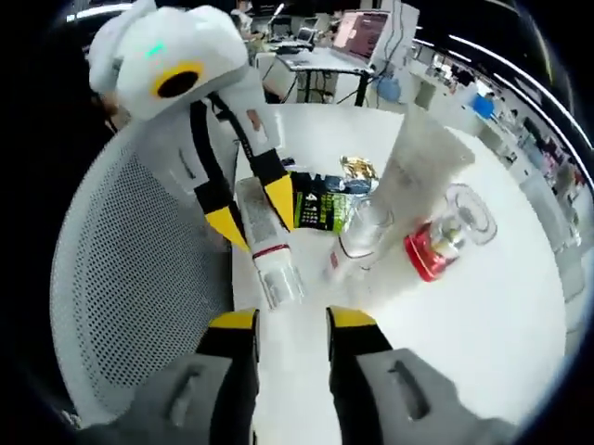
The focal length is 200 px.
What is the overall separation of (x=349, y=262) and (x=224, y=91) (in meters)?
0.161

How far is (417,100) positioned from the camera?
2640 mm

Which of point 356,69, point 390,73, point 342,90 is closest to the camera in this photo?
point 356,69

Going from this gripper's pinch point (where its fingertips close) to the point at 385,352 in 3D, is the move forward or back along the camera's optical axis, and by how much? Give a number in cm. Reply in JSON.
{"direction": "back", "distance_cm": 7.3}

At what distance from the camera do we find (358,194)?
29.5 cm

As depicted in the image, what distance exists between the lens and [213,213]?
139 millimetres

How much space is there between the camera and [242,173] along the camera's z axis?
1.040 ft

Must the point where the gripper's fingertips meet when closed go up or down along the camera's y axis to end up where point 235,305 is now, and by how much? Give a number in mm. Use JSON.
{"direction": "down", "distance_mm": 37}

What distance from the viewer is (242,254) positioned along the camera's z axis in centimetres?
23.3

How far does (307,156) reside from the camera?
351mm

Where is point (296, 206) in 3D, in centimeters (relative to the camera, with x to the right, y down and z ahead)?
(0.2, -2.3, 27.5)

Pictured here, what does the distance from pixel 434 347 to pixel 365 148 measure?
0.386m

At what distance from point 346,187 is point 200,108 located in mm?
245

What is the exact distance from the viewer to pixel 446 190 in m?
0.086

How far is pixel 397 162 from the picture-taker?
0.389 ft

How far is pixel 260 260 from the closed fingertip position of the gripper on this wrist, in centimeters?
4.6

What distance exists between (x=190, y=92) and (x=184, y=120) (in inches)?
1.27

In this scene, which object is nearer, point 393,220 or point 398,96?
point 393,220

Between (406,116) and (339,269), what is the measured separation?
0.454ft

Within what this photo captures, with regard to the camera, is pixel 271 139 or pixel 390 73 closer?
pixel 271 139

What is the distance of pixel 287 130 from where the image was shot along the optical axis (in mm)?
407

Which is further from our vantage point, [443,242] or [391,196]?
[391,196]

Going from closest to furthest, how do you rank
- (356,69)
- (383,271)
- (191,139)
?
(191,139), (383,271), (356,69)

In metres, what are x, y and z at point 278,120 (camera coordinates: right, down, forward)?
(-0.040, -0.254, 0.437)

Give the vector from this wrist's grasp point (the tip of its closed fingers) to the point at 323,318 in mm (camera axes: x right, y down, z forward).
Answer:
(19, 48, 64)

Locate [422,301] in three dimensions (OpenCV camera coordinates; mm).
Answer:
(164, 102, 197)

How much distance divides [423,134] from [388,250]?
89 millimetres
